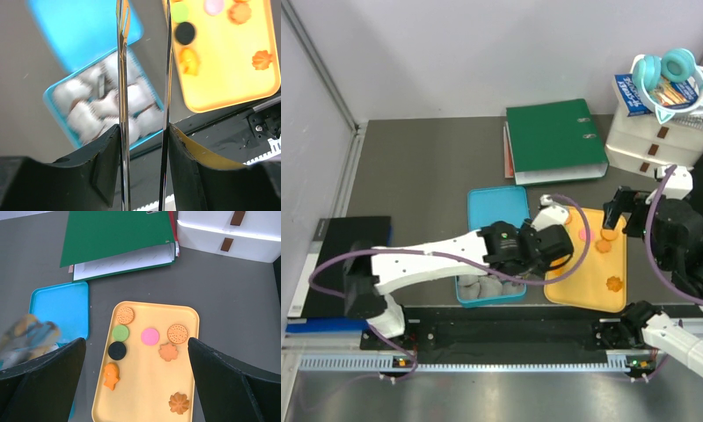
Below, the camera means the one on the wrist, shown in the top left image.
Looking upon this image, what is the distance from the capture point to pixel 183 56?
36.2cm

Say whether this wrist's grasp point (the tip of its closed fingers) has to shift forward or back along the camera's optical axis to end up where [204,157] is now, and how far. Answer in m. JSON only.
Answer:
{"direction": "back", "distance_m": 0.071}

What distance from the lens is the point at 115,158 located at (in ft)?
0.40

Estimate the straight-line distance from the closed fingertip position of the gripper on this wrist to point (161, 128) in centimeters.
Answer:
20.0

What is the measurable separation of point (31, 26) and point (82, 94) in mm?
182

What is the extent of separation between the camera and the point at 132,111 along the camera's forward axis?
0.36 meters

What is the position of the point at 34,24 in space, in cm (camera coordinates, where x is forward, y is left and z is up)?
(36.0, 23.0, 17.4)

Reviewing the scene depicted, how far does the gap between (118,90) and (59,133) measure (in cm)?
16.8

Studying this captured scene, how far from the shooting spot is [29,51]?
1.199ft

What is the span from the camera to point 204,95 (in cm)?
38.4

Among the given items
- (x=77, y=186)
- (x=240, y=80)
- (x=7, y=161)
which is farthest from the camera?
(x=240, y=80)

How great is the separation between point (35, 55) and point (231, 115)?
46.2 cm

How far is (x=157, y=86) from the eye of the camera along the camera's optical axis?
38.2 cm

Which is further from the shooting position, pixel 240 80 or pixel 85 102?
pixel 240 80

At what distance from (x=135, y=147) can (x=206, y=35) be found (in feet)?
0.97

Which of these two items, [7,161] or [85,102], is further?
[85,102]

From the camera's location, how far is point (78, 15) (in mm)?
361

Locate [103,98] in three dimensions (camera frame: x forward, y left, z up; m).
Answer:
(0.355, 0.082, 0.015)

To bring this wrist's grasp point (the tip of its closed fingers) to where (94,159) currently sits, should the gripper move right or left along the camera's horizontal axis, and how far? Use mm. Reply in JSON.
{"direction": "left", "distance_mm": 22}

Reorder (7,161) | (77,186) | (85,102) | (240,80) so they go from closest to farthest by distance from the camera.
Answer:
(7,161), (77,186), (85,102), (240,80)

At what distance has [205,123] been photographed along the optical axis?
40.9 centimetres

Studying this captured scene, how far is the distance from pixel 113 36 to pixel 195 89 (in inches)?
8.34

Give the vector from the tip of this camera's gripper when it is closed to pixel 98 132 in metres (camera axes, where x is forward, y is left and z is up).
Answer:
(0.210, 0.094, -0.037)

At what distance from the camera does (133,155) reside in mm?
399

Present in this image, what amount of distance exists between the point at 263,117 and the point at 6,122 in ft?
1.89

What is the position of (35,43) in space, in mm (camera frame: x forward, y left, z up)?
(364, 230, 133)
